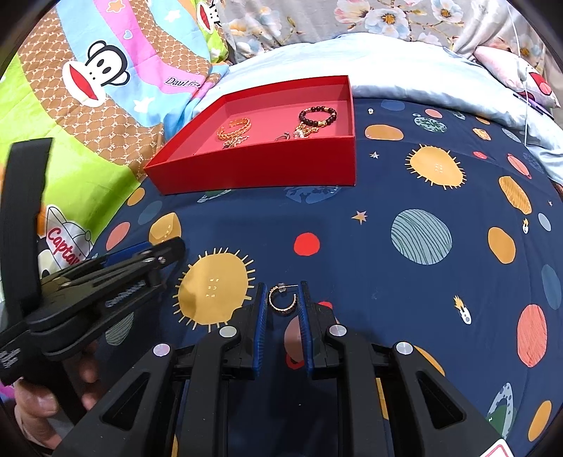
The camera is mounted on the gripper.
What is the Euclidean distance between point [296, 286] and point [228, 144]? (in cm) About 24.0 centimetres, straight-line.
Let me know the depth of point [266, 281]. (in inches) That's 5.9 inches.
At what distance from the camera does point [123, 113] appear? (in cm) That's 32.4 centimetres.
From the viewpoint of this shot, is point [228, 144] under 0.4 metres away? Yes.
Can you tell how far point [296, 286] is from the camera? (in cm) Estimated at 14.2 centimetres.
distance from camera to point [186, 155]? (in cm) Roughly 29.0 centimetres from the viewpoint.
